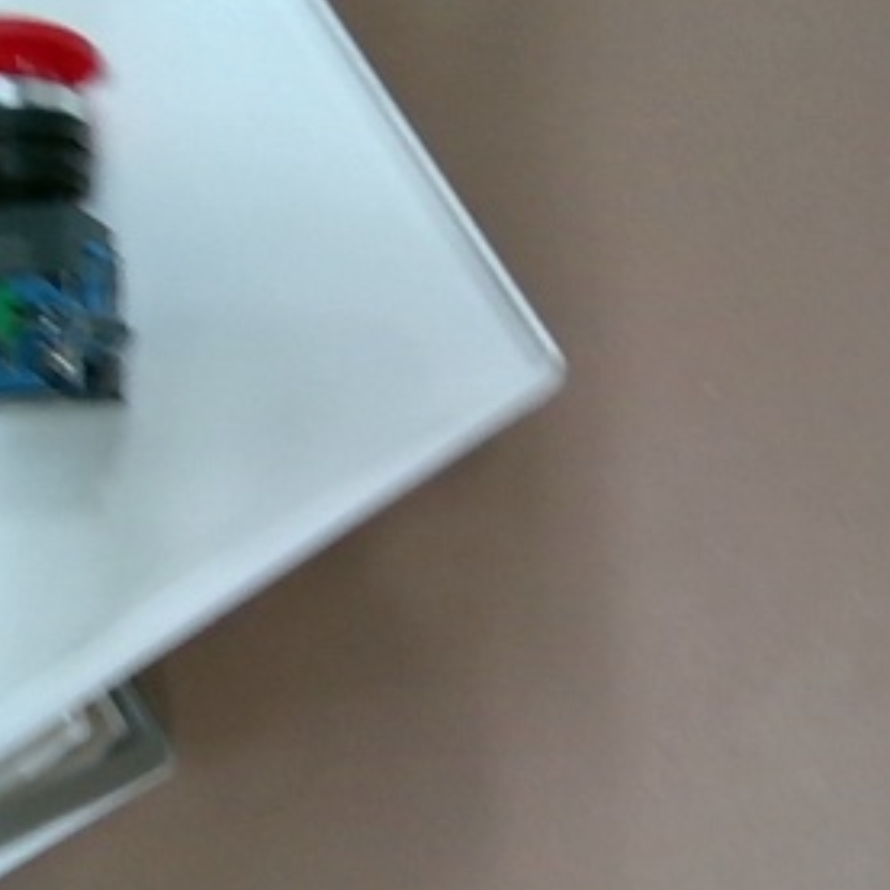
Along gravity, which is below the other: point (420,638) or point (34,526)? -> Point (420,638).
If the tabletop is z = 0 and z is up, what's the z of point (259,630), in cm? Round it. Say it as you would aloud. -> Zero centimetres.
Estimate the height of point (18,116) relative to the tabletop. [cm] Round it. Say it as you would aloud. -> Seventeen centimetres.
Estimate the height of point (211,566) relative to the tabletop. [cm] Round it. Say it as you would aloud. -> Fourteen centimetres.
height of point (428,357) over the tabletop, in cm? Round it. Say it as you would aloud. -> Fourteen centimetres.
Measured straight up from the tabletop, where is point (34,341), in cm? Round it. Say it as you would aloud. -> Seventeen centimetres.
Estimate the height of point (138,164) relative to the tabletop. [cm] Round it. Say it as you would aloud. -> Fourteen centimetres.
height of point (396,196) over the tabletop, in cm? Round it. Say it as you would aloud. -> Fourteen centimetres.
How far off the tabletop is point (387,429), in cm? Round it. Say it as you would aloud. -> Fourteen centimetres.
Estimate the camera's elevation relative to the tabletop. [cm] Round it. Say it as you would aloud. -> Forty-two centimetres.
